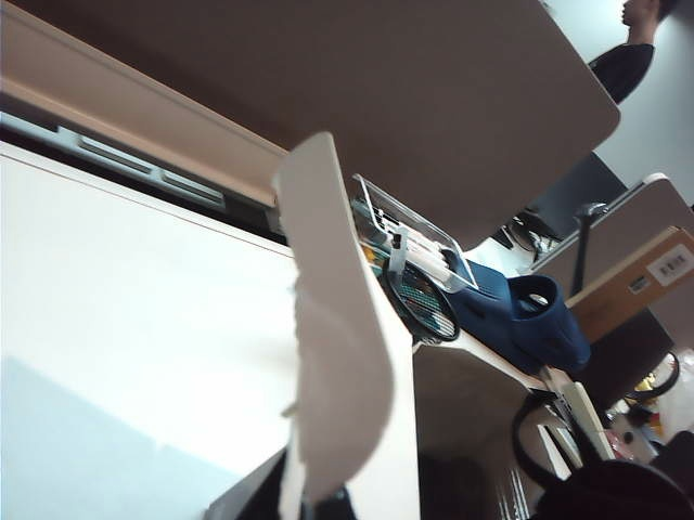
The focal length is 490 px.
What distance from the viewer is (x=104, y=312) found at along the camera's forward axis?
12.58 inches

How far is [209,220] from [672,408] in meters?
0.910

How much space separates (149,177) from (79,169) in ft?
0.209

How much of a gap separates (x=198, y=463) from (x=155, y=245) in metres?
0.179

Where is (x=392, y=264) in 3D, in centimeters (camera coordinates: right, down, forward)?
(3.0, 0.3, 41.5)

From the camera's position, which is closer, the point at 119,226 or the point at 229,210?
the point at 119,226

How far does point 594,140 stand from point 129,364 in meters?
0.707

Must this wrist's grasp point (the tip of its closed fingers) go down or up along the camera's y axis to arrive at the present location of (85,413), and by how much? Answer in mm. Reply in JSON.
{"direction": "down", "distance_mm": 45}

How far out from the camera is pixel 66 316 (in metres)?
0.299

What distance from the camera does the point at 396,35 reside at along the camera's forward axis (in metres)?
0.522

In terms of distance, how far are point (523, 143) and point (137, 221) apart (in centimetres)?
53.2

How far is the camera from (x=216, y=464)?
0.986 feet

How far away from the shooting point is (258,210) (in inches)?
21.24

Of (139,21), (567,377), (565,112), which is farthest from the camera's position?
(567,377)

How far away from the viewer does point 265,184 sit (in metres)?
0.569

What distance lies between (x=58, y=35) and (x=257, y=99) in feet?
0.617

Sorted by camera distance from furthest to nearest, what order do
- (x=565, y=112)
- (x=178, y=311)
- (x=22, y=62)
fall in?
(x=565, y=112)
(x=22, y=62)
(x=178, y=311)

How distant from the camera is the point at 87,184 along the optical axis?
386 millimetres

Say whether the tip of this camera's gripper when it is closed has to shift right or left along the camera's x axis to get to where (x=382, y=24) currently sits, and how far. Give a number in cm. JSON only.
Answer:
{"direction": "right", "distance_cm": 3.6}

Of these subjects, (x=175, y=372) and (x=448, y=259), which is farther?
(x=448, y=259)

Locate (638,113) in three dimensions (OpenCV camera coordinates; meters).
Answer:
(1.497, -0.789, 2.629)

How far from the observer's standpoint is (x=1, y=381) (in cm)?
25.0

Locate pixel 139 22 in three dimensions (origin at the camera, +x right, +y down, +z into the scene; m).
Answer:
(-0.194, -0.214, 0.442)

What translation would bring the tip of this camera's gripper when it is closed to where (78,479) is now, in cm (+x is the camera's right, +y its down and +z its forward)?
(-12.8, 7.0, 14.9)

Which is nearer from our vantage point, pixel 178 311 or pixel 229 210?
pixel 178 311

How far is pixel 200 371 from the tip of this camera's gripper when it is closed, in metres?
0.266

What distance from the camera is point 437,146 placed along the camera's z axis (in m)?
0.658
